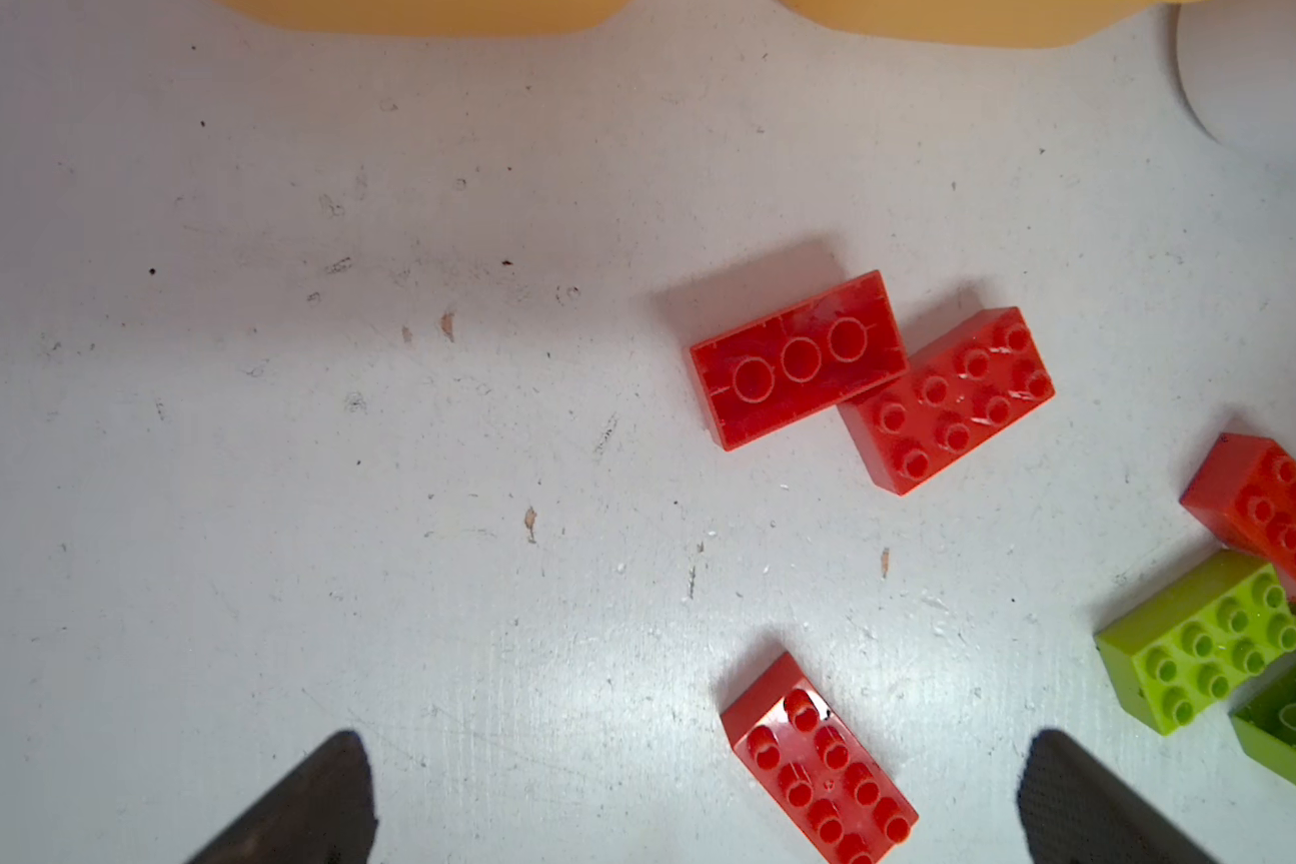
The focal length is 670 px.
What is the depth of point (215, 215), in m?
0.197
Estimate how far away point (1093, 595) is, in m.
0.253
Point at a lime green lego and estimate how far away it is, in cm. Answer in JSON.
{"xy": [1209, 631], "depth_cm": 24.0}
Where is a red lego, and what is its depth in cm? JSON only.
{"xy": [796, 743], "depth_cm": 21.6}
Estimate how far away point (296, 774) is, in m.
0.082
